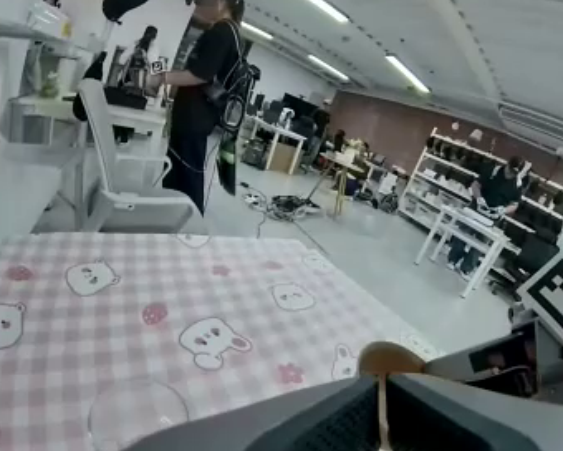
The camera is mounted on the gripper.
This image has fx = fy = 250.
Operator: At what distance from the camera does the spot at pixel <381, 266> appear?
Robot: around 2262 millimetres
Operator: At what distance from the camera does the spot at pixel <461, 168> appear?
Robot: around 3580 millimetres
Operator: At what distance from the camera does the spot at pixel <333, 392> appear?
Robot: around 82 millimetres
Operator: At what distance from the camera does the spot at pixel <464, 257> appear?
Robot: around 2598 millimetres
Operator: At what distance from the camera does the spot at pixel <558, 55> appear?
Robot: around 1277 millimetres
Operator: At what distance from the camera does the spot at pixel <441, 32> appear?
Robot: around 2403 millimetres
